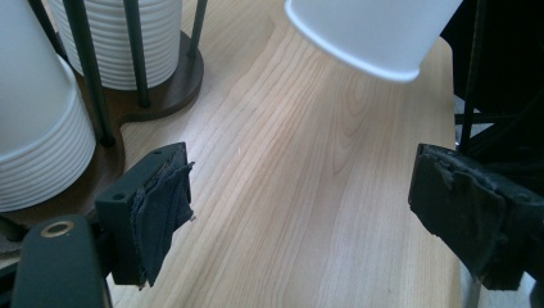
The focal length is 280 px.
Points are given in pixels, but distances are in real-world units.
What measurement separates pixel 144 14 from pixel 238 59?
117mm

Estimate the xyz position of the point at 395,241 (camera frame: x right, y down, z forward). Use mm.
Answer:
(99, 70, 222)

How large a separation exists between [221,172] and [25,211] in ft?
0.359

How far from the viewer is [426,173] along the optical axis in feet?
0.297

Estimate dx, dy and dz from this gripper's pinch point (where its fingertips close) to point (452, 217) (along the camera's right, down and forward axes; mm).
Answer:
(44, 11, -32)

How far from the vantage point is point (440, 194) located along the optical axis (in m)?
0.085

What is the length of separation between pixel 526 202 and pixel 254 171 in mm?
164

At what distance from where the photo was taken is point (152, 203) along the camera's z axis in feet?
0.238

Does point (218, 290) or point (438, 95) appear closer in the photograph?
point (218, 290)

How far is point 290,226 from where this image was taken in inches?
7.80

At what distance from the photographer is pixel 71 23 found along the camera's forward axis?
0.345 feet

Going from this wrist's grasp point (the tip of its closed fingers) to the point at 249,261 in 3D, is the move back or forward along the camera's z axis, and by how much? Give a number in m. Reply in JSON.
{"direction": "forward", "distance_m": 0.064}

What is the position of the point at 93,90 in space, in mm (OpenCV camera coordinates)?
(-87, -31, 134)

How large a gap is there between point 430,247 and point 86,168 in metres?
0.260

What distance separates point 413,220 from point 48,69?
26.4cm

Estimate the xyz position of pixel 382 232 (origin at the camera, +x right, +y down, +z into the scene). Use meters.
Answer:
(0.089, 0.063, 0.222)

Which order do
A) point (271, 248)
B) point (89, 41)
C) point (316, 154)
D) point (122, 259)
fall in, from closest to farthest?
point (122, 259) → point (89, 41) → point (271, 248) → point (316, 154)

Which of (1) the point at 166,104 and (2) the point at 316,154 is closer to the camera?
(1) the point at 166,104

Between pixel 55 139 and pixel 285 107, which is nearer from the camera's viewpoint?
pixel 55 139

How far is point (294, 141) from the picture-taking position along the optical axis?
0.238 m

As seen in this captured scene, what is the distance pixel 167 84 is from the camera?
21.1 centimetres

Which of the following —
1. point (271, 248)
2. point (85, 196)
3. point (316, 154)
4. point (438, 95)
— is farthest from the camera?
point (438, 95)

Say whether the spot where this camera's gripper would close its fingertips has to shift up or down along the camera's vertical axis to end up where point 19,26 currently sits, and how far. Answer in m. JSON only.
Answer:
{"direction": "up", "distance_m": 0.051}

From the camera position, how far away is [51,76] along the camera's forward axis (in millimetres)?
115

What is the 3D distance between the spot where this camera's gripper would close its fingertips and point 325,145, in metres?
0.140

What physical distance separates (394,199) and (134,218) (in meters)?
0.227

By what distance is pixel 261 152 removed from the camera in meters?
0.222
